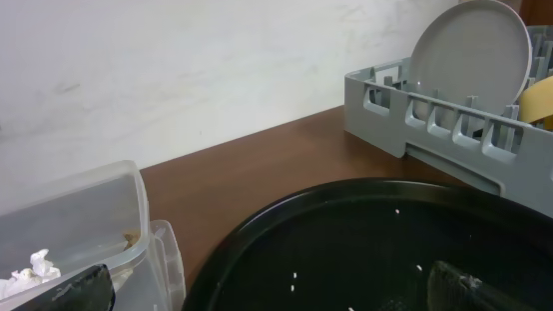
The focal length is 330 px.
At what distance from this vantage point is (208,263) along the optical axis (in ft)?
1.07

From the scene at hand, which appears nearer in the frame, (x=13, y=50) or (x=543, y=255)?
(x=543, y=255)

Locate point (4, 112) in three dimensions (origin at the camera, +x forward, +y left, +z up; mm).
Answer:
(480, 410, 65)

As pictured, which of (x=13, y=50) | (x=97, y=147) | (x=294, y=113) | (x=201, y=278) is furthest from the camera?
(x=294, y=113)

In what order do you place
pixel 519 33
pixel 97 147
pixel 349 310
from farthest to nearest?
pixel 97 147
pixel 519 33
pixel 349 310

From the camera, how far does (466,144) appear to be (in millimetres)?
386

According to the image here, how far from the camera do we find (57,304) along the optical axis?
7.0cm

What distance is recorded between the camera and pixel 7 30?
452mm

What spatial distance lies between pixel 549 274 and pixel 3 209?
538 millimetres

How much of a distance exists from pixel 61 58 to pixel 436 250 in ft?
1.87

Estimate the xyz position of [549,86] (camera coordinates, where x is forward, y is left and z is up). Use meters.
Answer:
(0.391, -0.327, 0.082)

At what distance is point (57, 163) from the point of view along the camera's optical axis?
1.752 feet

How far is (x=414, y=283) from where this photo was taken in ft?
0.96

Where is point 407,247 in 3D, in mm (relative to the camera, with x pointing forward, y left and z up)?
(332, -135, -95)

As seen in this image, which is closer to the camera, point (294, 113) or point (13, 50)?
point (13, 50)

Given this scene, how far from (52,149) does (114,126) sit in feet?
0.34

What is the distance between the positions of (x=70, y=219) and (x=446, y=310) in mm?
401

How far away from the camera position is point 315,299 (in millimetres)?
291

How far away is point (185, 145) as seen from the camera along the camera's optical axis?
623 mm

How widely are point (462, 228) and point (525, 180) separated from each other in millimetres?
77

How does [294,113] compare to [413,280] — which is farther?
[294,113]

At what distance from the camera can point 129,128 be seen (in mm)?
567

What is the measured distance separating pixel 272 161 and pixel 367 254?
0.855ft
